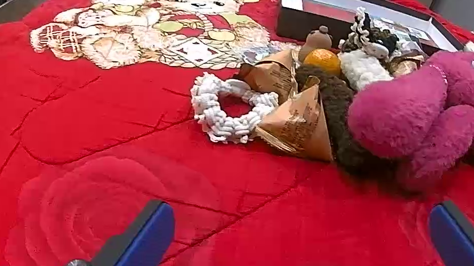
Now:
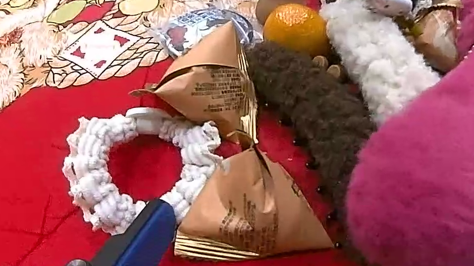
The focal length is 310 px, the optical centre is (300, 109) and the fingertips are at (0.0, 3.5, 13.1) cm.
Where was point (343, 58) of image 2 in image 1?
[348, 74]
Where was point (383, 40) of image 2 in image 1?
[370, 65]
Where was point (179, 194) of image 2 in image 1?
[256, 114]
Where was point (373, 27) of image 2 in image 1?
[365, 60]
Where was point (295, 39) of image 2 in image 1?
[322, 66]
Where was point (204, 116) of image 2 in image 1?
[272, 88]
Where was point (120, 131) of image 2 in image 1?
[223, 86]
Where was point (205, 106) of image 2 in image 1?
[274, 82]
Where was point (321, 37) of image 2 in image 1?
[337, 68]
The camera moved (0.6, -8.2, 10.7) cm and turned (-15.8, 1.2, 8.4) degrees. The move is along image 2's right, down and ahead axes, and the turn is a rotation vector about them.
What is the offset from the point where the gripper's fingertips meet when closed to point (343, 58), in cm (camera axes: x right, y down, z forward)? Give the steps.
Match in image 1: (348, 74)
Lens distortion: small
Corrected for the turn = (348, 74) rotated by (15.8, -1.2, -8.4) degrees = (332, -24)
Shift in y = -24 - 58 = -82 px
Pixels from centre = -24 - 109 = -133 px
Depth = (focal length * move down - pixels from centre * move ahead) / shift = (310 * (-8.2) - (-133) * 10.7) / (-82) = (-2542 - (-1423.1)) / (-82) = -1118.9 / (-82) = 13.6 cm
Right of the camera = (x - centre x) * depth / focal length = (343 - 300) * 13.6 / 310 = 1.9 cm
Down from the camera = (y - centre y) * depth / focal length = (58 - 109) * 13.6 / 310 = -2.2 cm
From the fingertips = (right, down, depth) - fingertips = (1.9, -2.2, 13.6) - (0.0, 3.5, 13.1) = (1.9, -5.7, 0.5) cm
Between the fingers? no
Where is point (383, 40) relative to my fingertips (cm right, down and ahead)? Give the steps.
Match in image 1: (370, 65)
Lens distortion: small
Corrected for the turn = (370, 65) rotated by (15.8, -1.2, -8.4) degrees = (355, -38)
Shift in y = -38 - 40 = -78 px
Pixels from centre = -38 - 109 = -147 px
Depth = (focal length * move down - pixels from centre * move ahead) / shift = (310 * (-8.2) - (-147) * 10.7) / (-78) = (-2542 - (-1572.9)) / (-78) = -969.1 / (-78) = 12.4 cm
Right of the camera ≈ 3.5 cm
Down from the camera ≈ -2.9 cm
From the fingertips = (right, down, depth) - fingertips = (3.5, -2.9, 12.4) - (0.0, 3.5, 13.1) = (3.5, -6.4, -0.7) cm
Between the fingers? no
